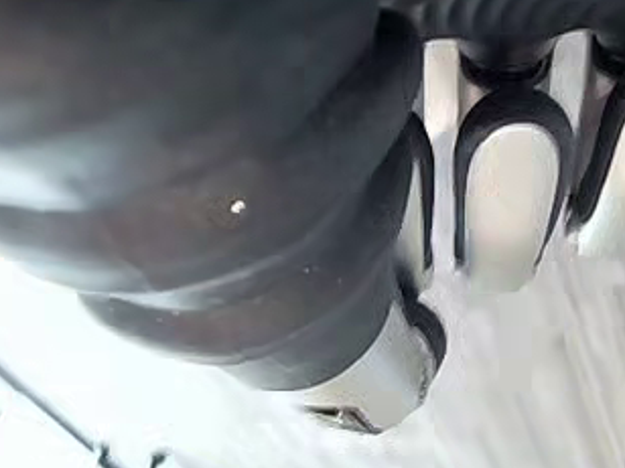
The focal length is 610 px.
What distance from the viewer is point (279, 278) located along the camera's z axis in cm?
7.9

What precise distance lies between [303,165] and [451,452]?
1379 mm

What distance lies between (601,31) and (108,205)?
63 mm

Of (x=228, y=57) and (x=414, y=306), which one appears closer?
(x=228, y=57)

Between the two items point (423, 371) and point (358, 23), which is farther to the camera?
point (423, 371)

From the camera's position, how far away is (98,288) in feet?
0.248

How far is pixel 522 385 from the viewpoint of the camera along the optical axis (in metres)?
1.033

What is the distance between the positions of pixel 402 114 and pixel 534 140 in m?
0.027

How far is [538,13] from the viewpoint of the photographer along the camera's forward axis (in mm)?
71

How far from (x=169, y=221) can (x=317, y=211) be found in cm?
1.6

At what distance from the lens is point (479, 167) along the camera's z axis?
3.67 inches

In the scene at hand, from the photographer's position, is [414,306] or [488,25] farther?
[414,306]

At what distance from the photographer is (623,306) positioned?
32.05 inches

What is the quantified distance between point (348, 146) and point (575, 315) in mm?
894

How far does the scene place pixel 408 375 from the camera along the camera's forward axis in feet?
0.379

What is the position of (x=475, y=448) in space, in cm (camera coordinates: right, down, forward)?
(34.7, 46.0, 125.6)

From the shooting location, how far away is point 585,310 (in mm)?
850

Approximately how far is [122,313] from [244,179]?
0.026 metres

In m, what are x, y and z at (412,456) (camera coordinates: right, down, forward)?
(0.237, 0.528, 1.416)

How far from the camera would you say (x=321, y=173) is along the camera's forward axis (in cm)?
7.0

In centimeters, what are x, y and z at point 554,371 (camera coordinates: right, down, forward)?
(40.5, 23.2, 97.0)
